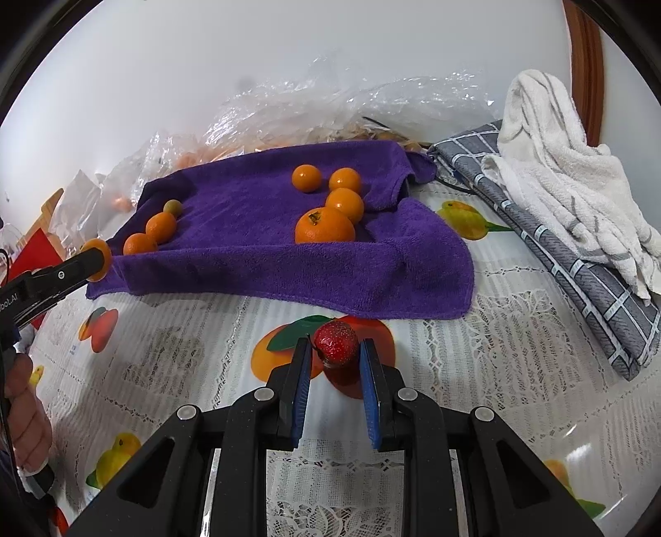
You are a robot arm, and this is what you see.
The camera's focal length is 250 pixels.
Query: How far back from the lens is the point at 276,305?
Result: The point at 276,305 sits about 16.8 centimeters away.
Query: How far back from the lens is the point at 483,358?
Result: The point at 483,358 sits about 12.2 centimeters away.
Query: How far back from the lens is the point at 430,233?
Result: The point at 430,233 sits about 13.6 centimeters away.
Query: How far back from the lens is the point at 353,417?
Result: The point at 353,417 sits about 11.3 centimeters away.
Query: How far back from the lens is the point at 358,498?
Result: The point at 358,498 sits about 8.4 centimeters away.
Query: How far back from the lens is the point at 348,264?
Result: The point at 348,264 sits about 14.4 centimeters away.
